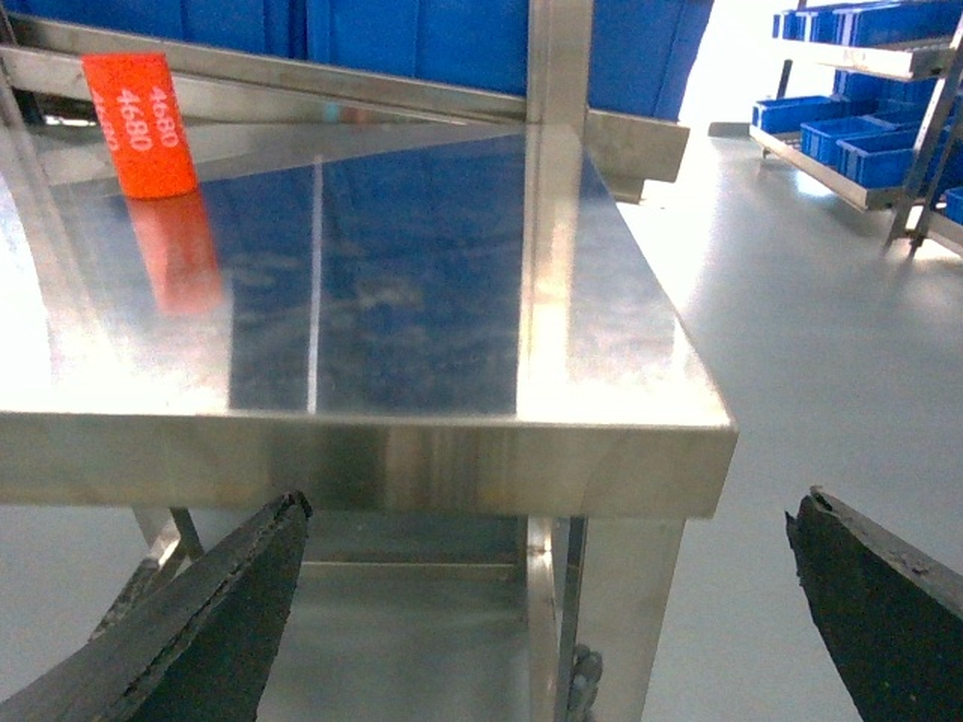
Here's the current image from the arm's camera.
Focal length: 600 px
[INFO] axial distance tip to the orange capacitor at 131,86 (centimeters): 32.3
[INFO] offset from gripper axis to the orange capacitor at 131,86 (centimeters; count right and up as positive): (-23.1, 3.8)
